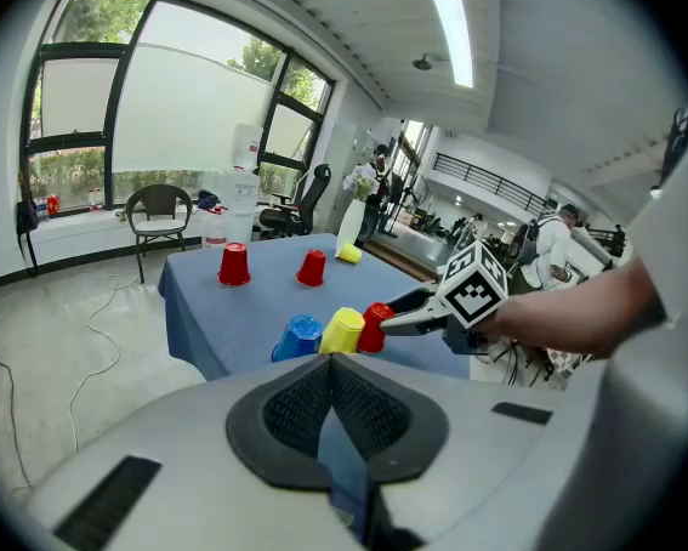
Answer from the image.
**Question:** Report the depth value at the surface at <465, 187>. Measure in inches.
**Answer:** 218.8 inches.

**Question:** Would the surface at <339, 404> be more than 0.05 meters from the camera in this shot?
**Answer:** Yes.

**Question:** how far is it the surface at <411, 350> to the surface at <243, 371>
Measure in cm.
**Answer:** 32.9 centimeters.

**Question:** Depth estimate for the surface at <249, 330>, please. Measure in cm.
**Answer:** 28.1 centimeters.

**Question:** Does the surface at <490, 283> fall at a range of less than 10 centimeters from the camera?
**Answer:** No.

